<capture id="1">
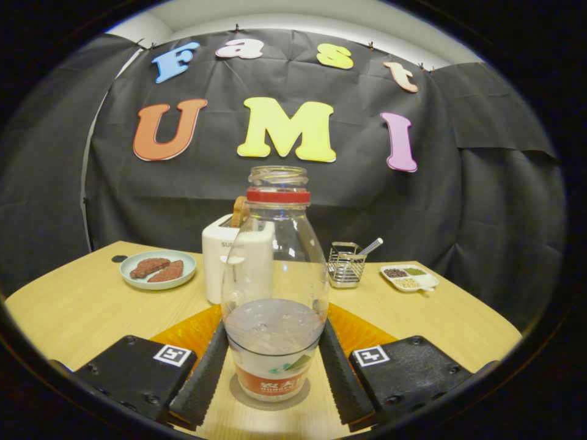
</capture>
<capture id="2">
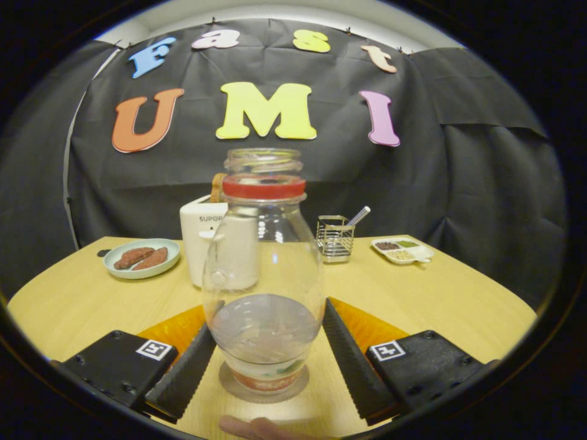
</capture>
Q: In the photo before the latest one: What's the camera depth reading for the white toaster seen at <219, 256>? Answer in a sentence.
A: The white toaster seen at <219, 256> is at a depth of 293 mm.
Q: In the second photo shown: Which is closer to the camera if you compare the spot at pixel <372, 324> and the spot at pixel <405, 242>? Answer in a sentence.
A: Between the spot at pixel <372, 324> and the spot at pixel <405, 242>, the lens is nearest to the spot at pixel <372, 324>.
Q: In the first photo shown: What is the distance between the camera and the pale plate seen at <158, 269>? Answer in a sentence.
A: The pale plate seen at <158, 269> lies at roughly 422 mm from the camera.
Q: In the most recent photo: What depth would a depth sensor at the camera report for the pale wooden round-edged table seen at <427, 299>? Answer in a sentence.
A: In camera coordinates, the pale wooden round-edged table seen at <427, 299> has a depth of 285 mm.
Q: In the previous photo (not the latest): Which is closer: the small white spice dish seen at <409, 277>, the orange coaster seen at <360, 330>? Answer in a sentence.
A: Looking at the small white spice dish seen at <409, 277> and the orange coaster seen at <360, 330>, the camera sits closer to the orange coaster.
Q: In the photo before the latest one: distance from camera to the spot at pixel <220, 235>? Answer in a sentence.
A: The spot at pixel <220, 235> lies at roughly 298 mm from the camera.
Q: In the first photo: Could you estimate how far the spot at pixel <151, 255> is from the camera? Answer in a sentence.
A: The estimated depth of the spot at pixel <151, 255> from the camera is 467 mm.
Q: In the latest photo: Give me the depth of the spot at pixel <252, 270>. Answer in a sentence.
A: In camera coordinates, the spot at pixel <252, 270> has a depth of 83 mm.
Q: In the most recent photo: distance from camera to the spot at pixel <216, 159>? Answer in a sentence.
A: Measured from the camera, the spot at pixel <216, 159> is 598 mm away.
